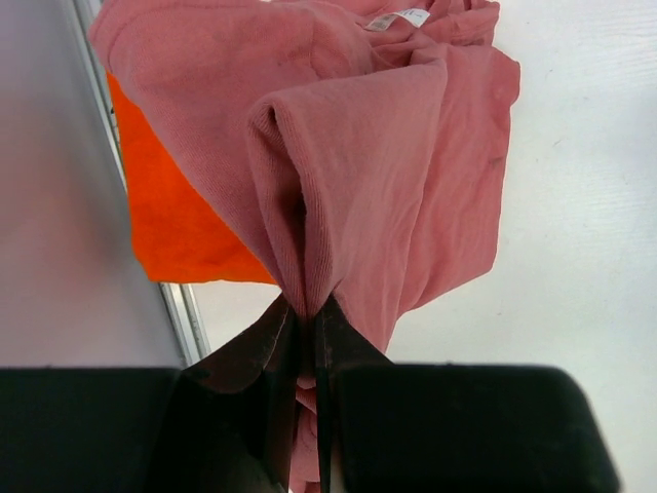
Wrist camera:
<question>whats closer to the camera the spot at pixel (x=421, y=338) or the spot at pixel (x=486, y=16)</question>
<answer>spot at pixel (x=486, y=16)</answer>
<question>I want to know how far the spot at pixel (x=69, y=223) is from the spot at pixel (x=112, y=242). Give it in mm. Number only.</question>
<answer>54</answer>
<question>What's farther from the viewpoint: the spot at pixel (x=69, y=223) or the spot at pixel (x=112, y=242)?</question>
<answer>spot at pixel (x=112, y=242)</answer>
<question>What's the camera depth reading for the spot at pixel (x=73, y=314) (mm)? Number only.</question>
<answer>305</answer>
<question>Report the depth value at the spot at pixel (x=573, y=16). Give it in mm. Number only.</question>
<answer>314</answer>
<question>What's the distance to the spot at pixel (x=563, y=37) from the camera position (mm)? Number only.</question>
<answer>318</answer>
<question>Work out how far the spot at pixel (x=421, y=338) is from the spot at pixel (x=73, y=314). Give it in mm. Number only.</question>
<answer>312</answer>
